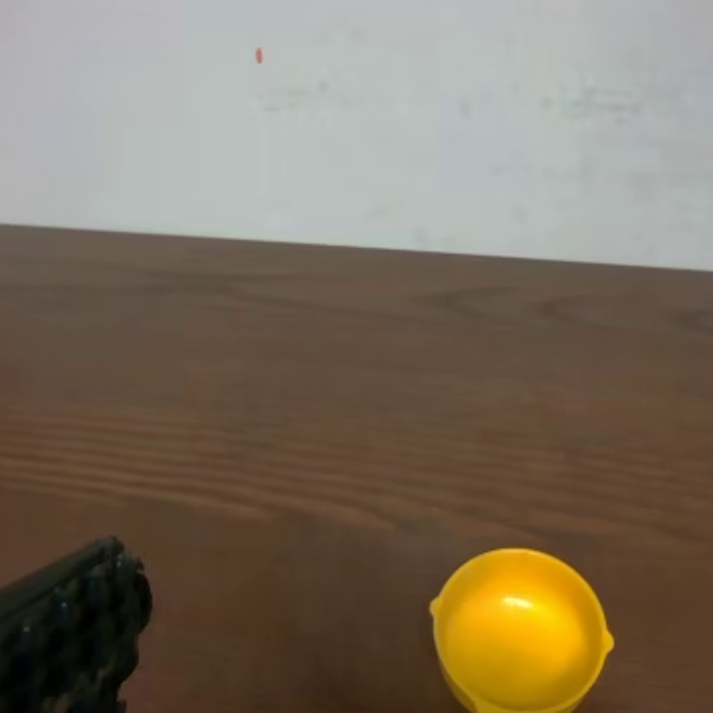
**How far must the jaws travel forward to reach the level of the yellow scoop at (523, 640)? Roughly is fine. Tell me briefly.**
113 mm.

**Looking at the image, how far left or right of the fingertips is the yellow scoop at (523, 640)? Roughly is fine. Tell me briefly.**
Best guess: 34 mm to the right.

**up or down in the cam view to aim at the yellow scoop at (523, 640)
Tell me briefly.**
Needs to go down.

